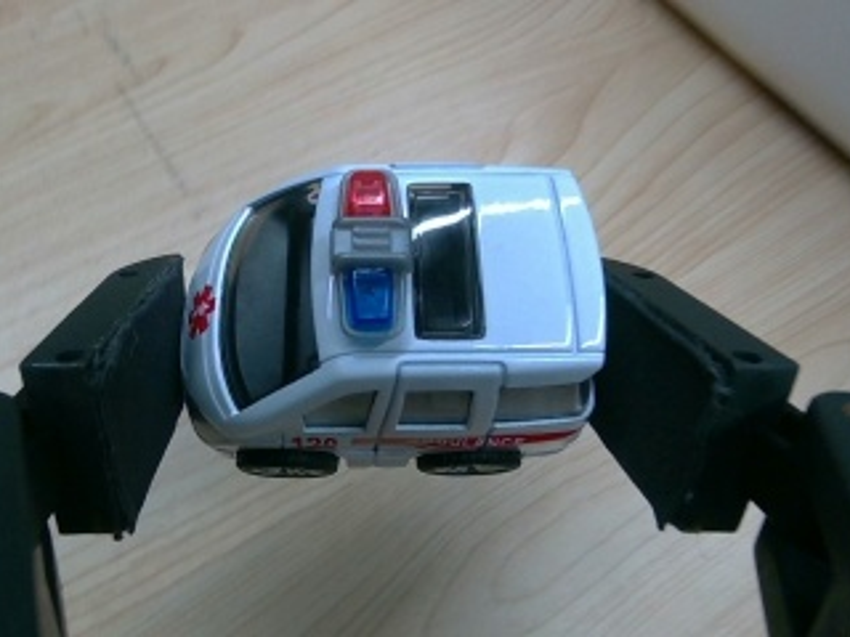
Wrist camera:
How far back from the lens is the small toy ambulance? about 8.1 cm
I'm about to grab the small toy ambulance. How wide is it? about 6.5 cm
